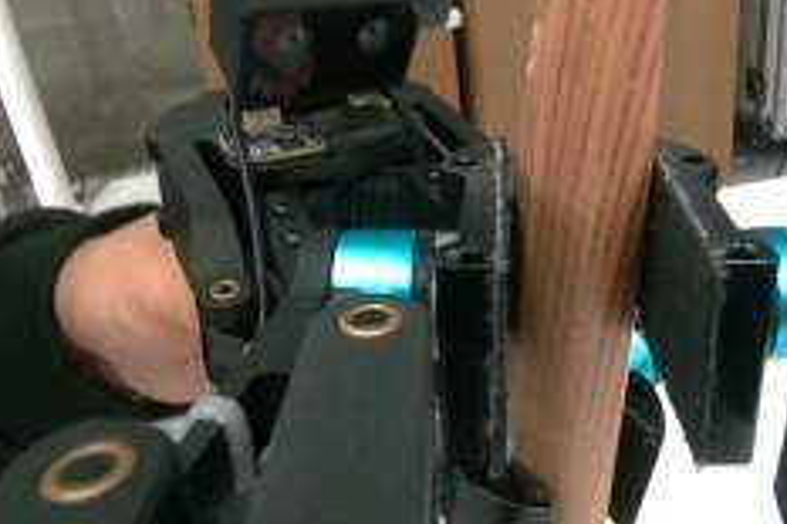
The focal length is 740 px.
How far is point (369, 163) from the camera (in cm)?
18.2
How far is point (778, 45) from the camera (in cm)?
210.1
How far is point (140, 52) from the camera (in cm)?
244.8
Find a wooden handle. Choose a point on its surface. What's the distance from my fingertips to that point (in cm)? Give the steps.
Where the fingertips would meet: pixel (555, 217), depth ≈ 11.2 cm
Wooden handle: pixel (592, 65), depth ≈ 8.5 cm
Ahead = object depth - fingertip depth = 8.5 - 11.2 = -2.7 cm
Right of the fingertips ≈ 0.2 cm
Down from the fingertips ≈ -1.9 cm
Straight-line distance = √(ahead² + right² + down²) = √((-2.7)² + 0.2² + (-1.9)²) = 3.3 cm
